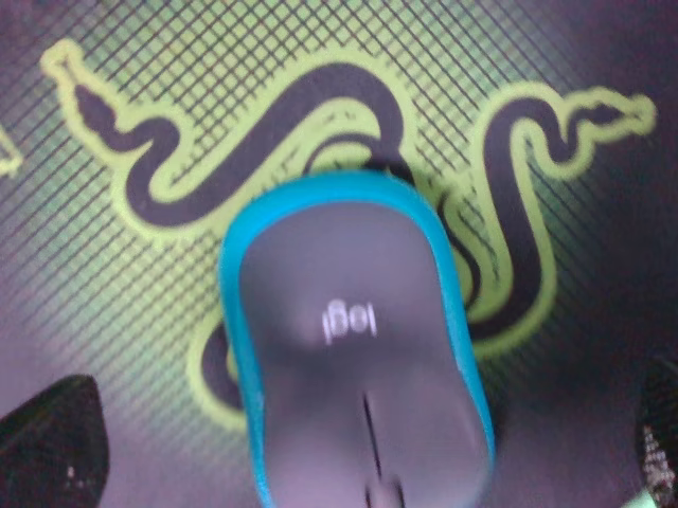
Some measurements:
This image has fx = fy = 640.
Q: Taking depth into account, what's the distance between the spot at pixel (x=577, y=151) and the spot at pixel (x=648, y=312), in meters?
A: 0.048 m
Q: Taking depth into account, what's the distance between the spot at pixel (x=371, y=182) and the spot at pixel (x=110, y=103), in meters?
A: 0.068 m
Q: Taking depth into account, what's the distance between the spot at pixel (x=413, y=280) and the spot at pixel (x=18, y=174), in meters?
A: 0.101 m
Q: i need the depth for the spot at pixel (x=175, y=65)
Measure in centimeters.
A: 16.1 cm
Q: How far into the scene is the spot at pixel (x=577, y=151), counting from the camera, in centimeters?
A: 16.9 cm
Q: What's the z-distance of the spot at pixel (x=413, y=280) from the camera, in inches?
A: 5.7 in
